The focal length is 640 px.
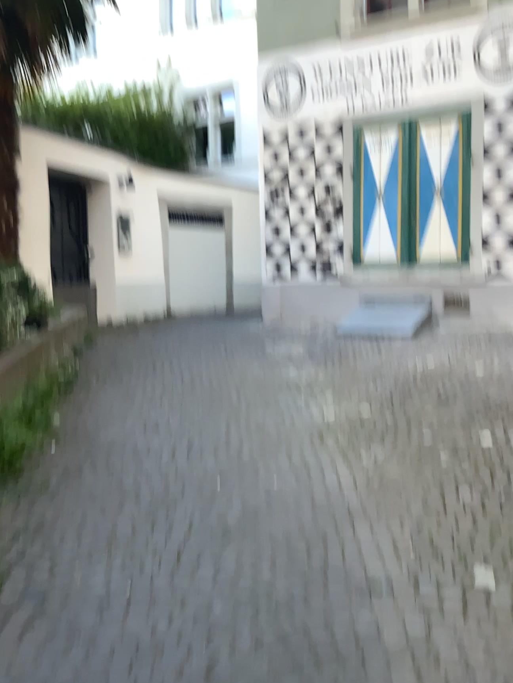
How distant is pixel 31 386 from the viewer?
421cm

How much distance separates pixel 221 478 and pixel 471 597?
4.54ft

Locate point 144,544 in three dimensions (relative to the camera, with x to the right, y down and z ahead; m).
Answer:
(-0.44, 0.80, 2.55)

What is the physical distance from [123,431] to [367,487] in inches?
62.7

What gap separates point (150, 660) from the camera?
6.24 feet

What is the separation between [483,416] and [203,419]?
182 centimetres

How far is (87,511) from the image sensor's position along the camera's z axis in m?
2.81

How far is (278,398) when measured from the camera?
4.84 metres

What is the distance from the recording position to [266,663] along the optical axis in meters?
1.90

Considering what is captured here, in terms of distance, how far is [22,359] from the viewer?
433 cm

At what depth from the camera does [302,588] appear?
2281 mm

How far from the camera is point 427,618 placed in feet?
6.92

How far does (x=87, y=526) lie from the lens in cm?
268

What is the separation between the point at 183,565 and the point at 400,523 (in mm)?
961

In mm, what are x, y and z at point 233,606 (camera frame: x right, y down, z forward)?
(-76, 885, 2161)

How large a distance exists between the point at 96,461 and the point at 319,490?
120 cm

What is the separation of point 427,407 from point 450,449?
0.87 meters

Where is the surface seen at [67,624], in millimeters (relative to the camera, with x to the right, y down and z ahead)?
(-599, 895, 2058)
